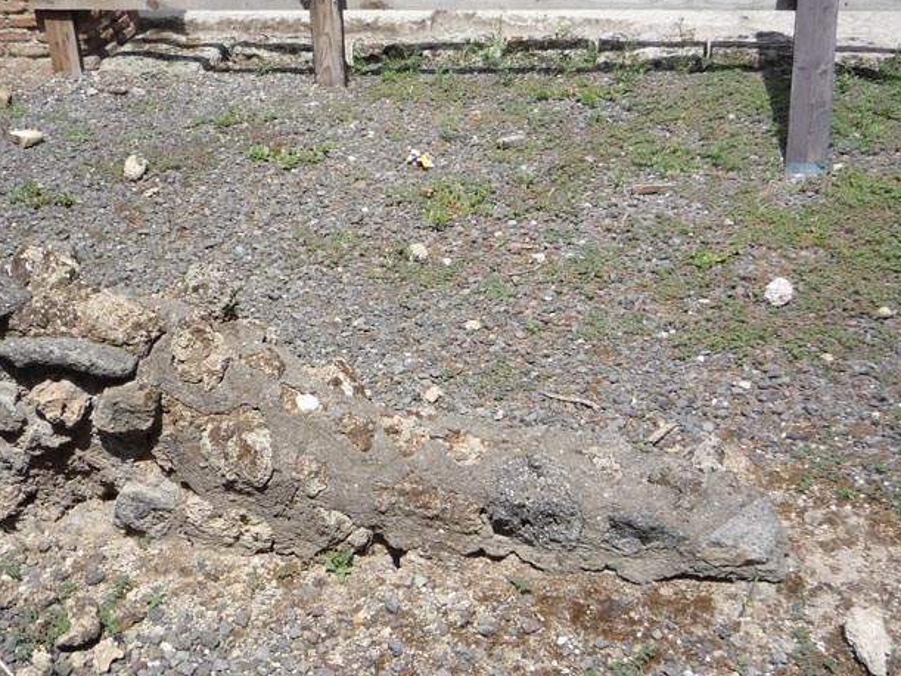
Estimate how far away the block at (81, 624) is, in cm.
221.2
